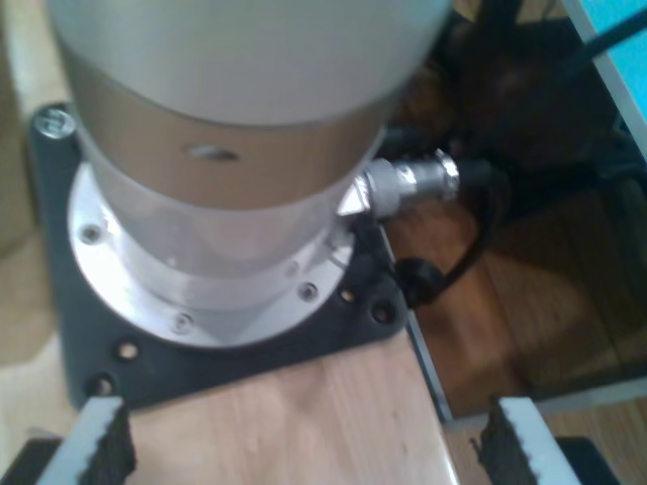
range delta pixel [627, 291] minus pixel [22, 403] (cm) = 95
farther object (pixel [250, 263] | pixel [64, 196]) = pixel [64, 196]
far object pixel [575, 281] vs pixel [272, 310] = pixel [575, 281]
camera depth of pixel [291, 431] (cm) = 26
true distance pixel [272, 310] to pixel [291, 431] (cm) = 5
line length pixel [22, 403] to pixel [627, 291] (cm) = 118
